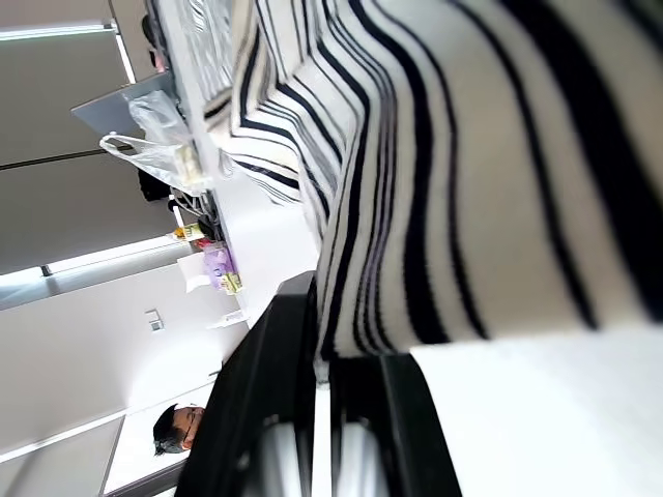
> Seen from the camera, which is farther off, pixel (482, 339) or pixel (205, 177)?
pixel (205, 177)
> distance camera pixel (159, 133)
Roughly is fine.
roughly 84 cm
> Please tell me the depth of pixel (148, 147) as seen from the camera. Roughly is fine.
roughly 83 cm
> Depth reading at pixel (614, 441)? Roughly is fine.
roughly 9 cm
